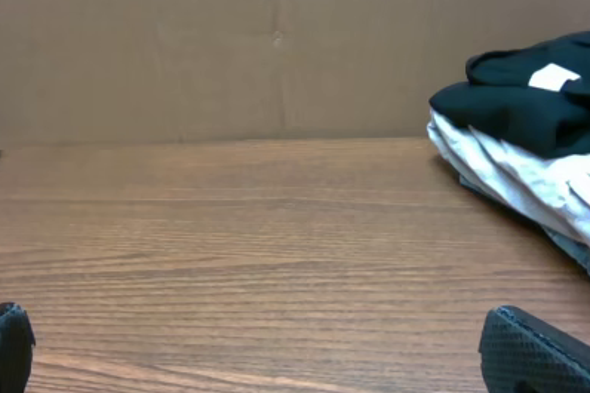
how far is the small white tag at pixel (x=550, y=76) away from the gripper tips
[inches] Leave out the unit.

15.4

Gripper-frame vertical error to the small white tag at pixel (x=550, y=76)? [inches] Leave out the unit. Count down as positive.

1.3

